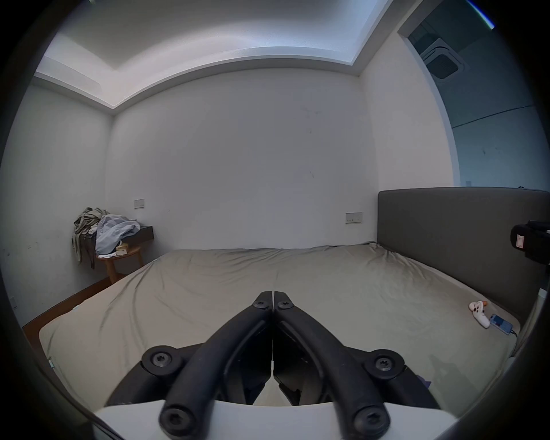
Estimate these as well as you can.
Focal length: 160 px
(1) Find the depth of the spot at pixel 307,110.
A) 1.28m B) 0.88m
Solution: A
(2) Could you check which is nearer to the camera, the spot at pixel 263,311 or the spot at pixel 288,117?
A) the spot at pixel 263,311 B) the spot at pixel 288,117
Solution: A
(3) Estimate depth: the spot at pixel 183,304.
A) 0.18m B) 1.08m C) 0.32m D) 0.59m
Solution: D
(4) So how far away from us is the spot at pixel 236,111 in this picture?
A) 0.81m B) 1.29m C) 0.32m D) 0.51m
Solution: B
(5) What is the distance between the camera and the spot at pixel 245,227?
A) 1.41m B) 0.82m C) 2.43m
Solution: A
(6) So how far away from us is the spot at pixel 201,136 in this picture?
A) 1.95m B) 2.88m C) 0.89m D) 1.31m
Solution: D
